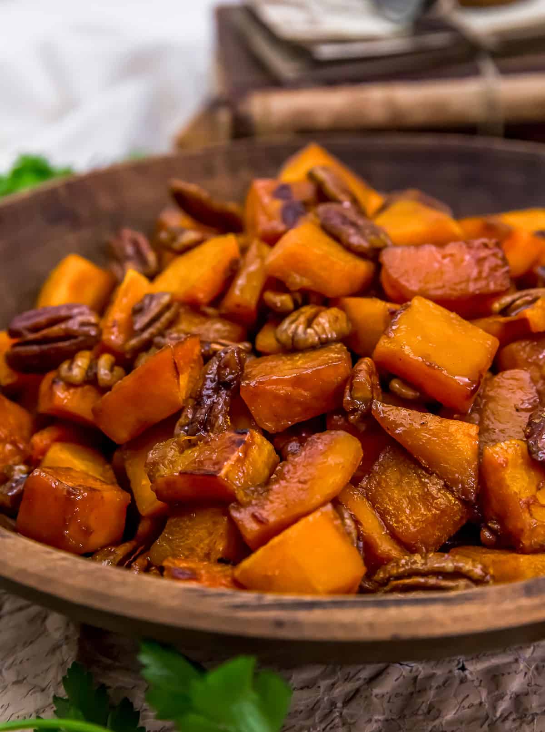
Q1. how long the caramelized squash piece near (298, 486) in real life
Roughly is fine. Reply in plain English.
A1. 4 cm, roughly.

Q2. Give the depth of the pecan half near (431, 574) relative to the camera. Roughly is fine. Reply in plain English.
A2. 27 cm.

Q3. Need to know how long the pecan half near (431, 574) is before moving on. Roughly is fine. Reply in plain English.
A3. Estimated 3 cm.

